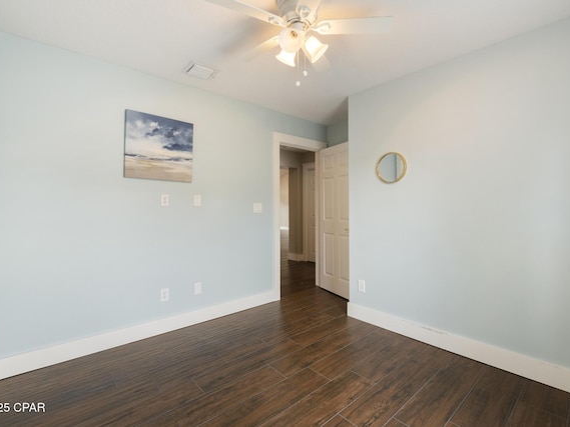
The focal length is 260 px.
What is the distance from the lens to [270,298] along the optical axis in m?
3.37

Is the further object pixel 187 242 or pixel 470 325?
pixel 187 242

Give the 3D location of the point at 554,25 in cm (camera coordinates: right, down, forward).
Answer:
(182, -127, 172)

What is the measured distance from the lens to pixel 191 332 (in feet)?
8.54

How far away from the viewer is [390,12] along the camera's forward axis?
1.66 meters

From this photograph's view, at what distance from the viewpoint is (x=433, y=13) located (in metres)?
1.66

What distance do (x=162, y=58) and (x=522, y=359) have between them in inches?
142

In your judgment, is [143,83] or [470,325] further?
[143,83]

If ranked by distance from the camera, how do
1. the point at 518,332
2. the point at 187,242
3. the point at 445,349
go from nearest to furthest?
the point at 518,332 → the point at 445,349 → the point at 187,242

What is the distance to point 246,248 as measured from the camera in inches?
126

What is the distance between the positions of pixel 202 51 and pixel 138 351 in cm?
252

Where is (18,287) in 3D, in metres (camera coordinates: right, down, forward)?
(-1.92, 0.54, 1.98)

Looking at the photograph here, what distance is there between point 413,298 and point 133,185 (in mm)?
2771

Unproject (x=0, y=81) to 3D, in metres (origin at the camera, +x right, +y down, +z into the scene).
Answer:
(-2.00, -0.93, 1.93)

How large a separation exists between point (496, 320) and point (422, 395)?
0.87 m

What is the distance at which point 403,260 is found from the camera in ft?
8.24

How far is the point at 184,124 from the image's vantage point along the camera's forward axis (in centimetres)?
271

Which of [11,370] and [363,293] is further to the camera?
[363,293]

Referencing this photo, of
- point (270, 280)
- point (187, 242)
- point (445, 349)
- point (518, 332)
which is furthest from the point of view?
point (270, 280)

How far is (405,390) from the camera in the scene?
1.71 metres

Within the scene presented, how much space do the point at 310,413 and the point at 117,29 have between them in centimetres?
280

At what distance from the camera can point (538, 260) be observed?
179 centimetres

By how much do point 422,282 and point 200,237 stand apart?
2.23 m
